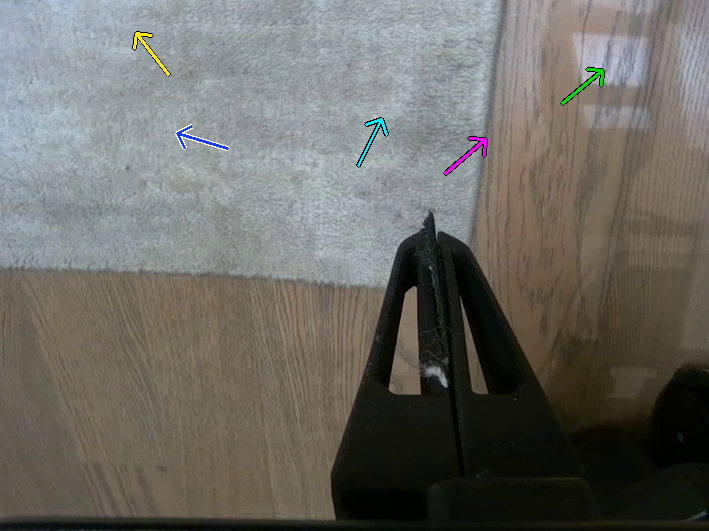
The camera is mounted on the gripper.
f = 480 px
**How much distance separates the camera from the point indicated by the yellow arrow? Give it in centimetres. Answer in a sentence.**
I'd estimate 42.8 cm.

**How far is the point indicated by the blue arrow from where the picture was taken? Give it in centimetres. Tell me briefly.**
Roughly 45.8 cm.

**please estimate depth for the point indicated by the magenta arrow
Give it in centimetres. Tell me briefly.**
Depth: 43.3 cm.

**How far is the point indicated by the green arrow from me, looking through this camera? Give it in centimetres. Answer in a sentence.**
It's about 40.2 cm away.

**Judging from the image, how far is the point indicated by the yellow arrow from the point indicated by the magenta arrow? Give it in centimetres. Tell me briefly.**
Estimated: 31.9 cm.

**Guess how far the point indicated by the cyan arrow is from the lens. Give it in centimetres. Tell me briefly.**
42.3 cm.

